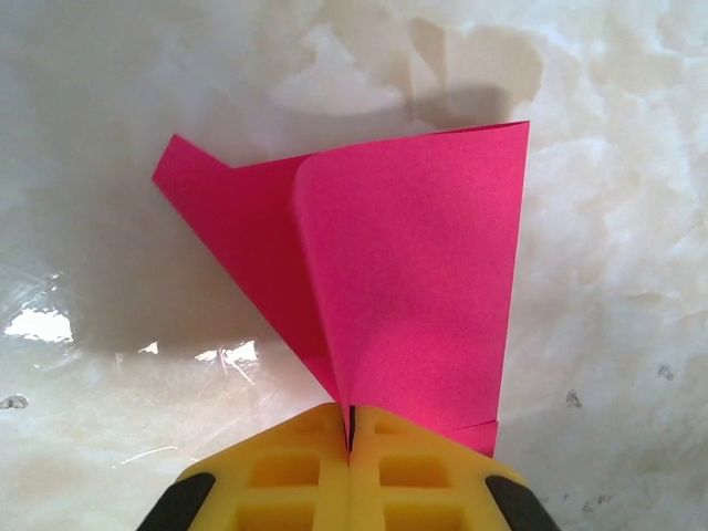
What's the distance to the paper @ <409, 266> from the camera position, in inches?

4.4 inches

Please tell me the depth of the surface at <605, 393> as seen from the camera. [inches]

7.0 inches

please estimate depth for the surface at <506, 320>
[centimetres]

13.4 centimetres

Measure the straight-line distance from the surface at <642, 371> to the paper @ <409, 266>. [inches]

5.4 inches

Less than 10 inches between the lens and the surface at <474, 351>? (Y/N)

Y

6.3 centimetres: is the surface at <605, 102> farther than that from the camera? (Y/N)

Y

